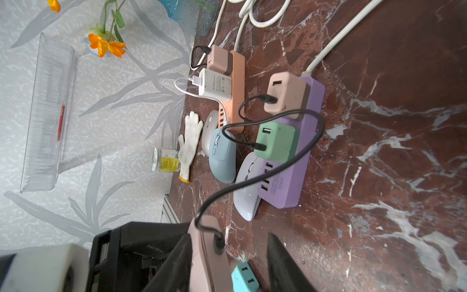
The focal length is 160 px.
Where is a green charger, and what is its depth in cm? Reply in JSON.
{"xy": [275, 144], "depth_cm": 17.6}
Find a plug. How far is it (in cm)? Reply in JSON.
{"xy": [220, 244], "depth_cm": 11.4}
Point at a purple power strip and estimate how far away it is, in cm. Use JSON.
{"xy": [290, 181], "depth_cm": 20.4}
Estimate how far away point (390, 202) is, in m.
0.152
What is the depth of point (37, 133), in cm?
46.0
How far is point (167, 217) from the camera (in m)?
0.649
